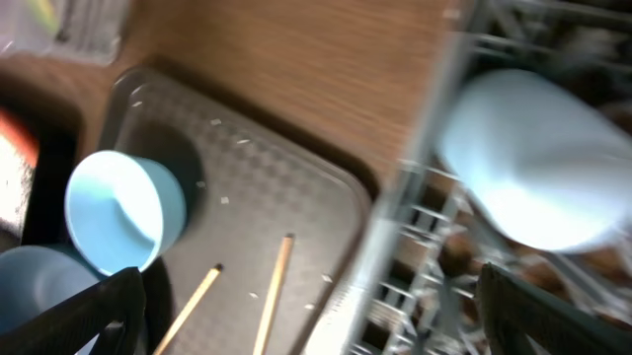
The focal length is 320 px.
State whether the light-blue cup at column 125, row 207 appears left or right of the gripper.
Left.
What is the projected distance from the fingertips to the light-blue cup at column 125, row 207 along the approach direction?
23.4 cm.
